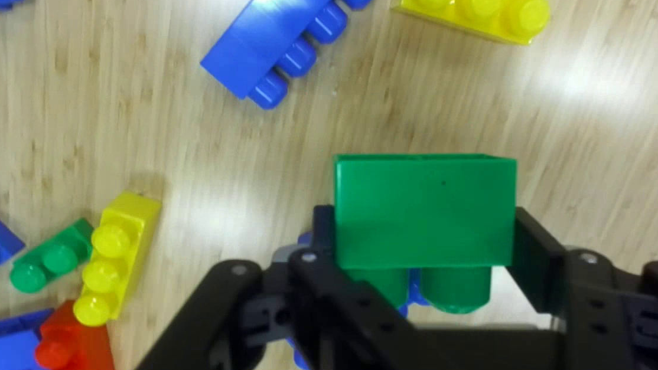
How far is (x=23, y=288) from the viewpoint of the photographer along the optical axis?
347 mm

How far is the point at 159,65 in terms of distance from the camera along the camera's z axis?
1.072 ft

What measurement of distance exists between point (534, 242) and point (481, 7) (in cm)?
17.5

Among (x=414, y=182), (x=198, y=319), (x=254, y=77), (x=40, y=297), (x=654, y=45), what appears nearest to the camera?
(x=198, y=319)

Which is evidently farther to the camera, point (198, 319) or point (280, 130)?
point (280, 130)

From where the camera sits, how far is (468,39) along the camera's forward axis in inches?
12.57

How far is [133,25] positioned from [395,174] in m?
0.266

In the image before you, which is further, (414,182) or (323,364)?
(414,182)

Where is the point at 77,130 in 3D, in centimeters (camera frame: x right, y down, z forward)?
(-19.5, -4.2, 34.3)

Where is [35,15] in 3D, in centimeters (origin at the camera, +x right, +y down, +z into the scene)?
(-20.9, -12.1, 31.3)

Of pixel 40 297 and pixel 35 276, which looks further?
pixel 40 297

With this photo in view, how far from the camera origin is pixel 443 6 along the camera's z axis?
0.261m

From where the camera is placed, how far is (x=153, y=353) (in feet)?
0.289

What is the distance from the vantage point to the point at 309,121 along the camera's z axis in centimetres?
34.3

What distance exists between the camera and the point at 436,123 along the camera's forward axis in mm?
340

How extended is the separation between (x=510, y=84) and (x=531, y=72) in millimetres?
18

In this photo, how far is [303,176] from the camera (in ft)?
1.180

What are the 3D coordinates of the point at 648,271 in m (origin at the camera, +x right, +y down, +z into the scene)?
(0.085, 0.023, 0.114)

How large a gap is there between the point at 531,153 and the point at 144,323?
1.223ft

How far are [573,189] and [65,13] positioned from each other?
1.367ft

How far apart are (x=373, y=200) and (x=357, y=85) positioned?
210mm

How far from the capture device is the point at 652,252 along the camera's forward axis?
38.3 centimetres

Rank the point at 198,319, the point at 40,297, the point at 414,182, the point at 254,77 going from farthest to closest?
1. the point at 40,297
2. the point at 254,77
3. the point at 414,182
4. the point at 198,319
